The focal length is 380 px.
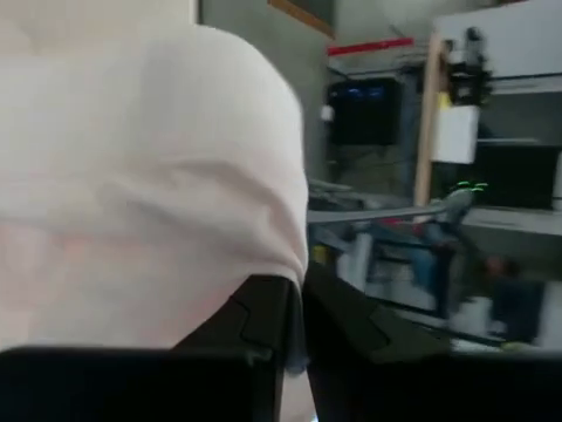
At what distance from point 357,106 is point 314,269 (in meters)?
2.83

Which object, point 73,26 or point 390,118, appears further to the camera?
point 390,118

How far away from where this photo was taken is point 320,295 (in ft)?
0.25

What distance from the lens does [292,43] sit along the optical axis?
7.629 ft

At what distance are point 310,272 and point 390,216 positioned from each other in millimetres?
939

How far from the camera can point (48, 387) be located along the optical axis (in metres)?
0.03

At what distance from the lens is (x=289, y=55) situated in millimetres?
2320

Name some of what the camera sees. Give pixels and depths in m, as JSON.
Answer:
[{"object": "white garment", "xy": [271, 253], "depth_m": 0.101}]

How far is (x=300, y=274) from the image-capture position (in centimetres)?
8.9

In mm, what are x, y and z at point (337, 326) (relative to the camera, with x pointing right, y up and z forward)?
(9, -20, 65)

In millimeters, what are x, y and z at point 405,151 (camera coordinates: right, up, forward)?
(865, 414, 2734)

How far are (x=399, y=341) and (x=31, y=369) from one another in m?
0.05

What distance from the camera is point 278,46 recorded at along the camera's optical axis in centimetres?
220.9

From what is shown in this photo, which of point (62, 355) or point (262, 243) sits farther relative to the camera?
point (262, 243)

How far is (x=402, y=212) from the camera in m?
0.97

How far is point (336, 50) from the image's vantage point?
2.70 meters

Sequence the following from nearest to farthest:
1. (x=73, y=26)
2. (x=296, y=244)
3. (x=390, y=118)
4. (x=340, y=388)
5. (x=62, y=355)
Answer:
(x=62, y=355), (x=340, y=388), (x=296, y=244), (x=73, y=26), (x=390, y=118)

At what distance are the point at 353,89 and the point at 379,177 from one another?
26.50 inches
